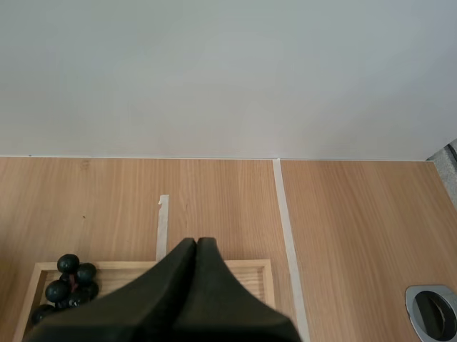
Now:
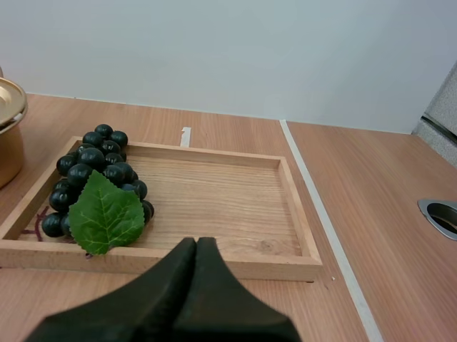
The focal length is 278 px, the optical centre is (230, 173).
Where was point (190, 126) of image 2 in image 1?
[168, 192]
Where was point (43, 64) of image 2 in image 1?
out of view
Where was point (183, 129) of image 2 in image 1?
[160, 199]
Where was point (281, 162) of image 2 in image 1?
[265, 267]
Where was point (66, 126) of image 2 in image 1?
[28, 217]
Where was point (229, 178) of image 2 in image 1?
hidden
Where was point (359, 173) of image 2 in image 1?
[352, 250]
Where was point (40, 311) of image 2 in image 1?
out of view
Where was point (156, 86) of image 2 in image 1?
[121, 142]
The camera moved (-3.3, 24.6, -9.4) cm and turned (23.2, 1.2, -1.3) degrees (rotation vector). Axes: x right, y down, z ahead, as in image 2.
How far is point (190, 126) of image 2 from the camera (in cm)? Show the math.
Match in image 1: (168, 192)
Lens distortion: small
With the camera's turn undone = (168, 192) rotated by (-23.2, -1.2, 1.3) degrees = (152, 314)
Parallax in y = 314 − 126 = 188 px
Pixels from centre = 314 − 173 = 141 px
Depth = (focal length × move down − pixels from centre × move ahead) / parallax = (278 × 24.6 − 141 × (-9.4)) / 188 = (6838.8 − (-1325.4)) / 188 = 8164.2 / 188 = 43.4 cm
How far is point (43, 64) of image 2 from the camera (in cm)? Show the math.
Match in image 1: out of view, so can't triangulate
Depth ≈ 41.9 cm
